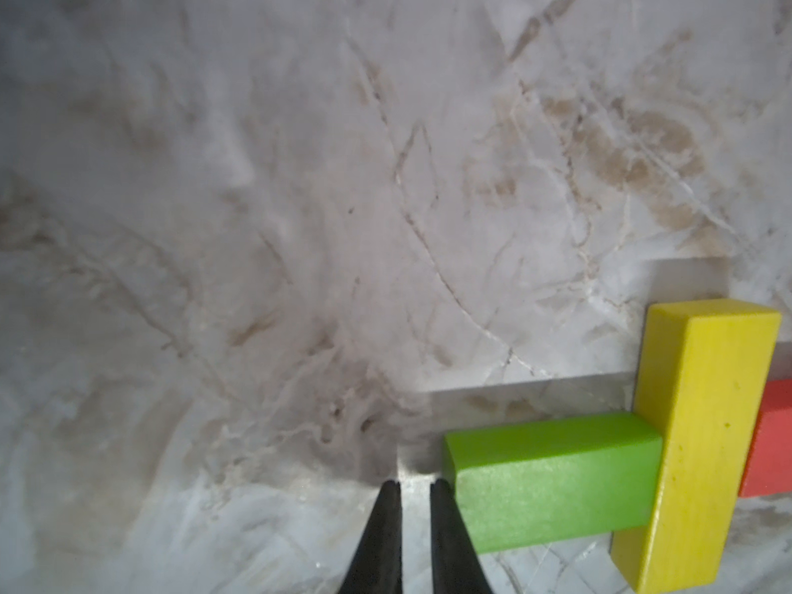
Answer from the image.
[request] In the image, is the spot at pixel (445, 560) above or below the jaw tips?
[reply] Below.
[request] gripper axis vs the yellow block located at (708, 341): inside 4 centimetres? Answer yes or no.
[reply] No.
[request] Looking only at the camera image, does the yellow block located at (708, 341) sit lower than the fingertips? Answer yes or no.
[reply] No.
